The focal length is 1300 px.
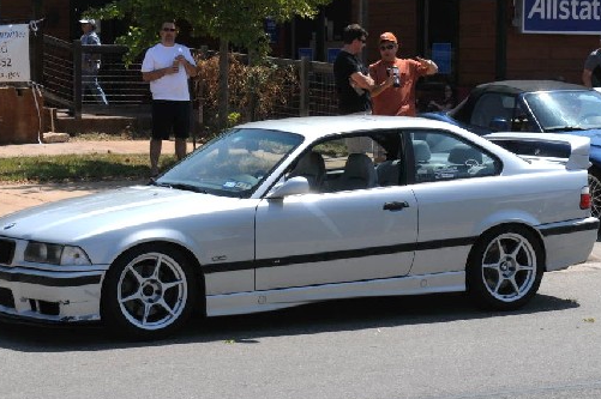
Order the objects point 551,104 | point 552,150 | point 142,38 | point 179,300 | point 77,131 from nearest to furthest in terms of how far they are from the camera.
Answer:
1. point 179,300
2. point 552,150
3. point 551,104
4. point 142,38
5. point 77,131

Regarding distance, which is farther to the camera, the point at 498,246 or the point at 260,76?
the point at 260,76

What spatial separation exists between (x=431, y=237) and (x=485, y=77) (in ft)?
41.8

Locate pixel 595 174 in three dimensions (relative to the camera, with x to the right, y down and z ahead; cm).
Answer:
(285, -24, 1254)

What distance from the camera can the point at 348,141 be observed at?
892cm

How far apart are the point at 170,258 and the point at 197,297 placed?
0.35m

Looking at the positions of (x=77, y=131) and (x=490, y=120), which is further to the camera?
(x=77, y=131)

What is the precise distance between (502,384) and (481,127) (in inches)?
273

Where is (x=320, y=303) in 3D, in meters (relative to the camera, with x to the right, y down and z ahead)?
(0.15, 0.75, 9.31)

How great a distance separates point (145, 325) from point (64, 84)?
1397 centimetres

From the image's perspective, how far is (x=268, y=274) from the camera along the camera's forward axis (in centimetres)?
819

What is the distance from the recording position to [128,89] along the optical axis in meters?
21.6

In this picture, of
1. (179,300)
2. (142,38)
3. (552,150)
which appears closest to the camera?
(179,300)

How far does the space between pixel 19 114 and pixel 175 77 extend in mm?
4424

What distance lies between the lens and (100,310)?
7.77m

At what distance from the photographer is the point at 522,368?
7.47 metres

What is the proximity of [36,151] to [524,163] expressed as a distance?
30.9 ft

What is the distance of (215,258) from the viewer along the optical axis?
8.01 metres

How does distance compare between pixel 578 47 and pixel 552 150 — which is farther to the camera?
pixel 578 47

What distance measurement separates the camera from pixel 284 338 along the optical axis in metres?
8.27

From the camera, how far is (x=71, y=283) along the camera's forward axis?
765cm

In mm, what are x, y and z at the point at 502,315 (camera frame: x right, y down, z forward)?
(1403, 810, 9039)

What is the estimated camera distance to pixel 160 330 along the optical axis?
314 inches
